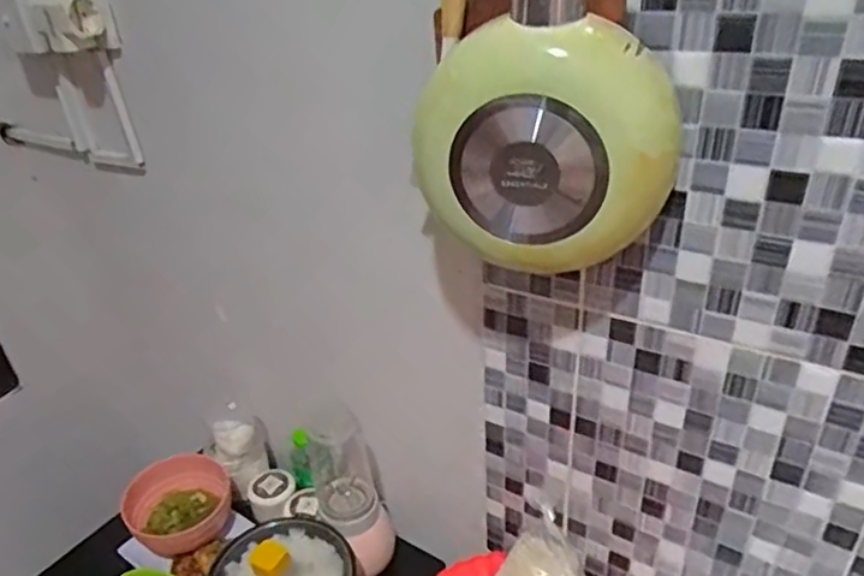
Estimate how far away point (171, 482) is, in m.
0.93
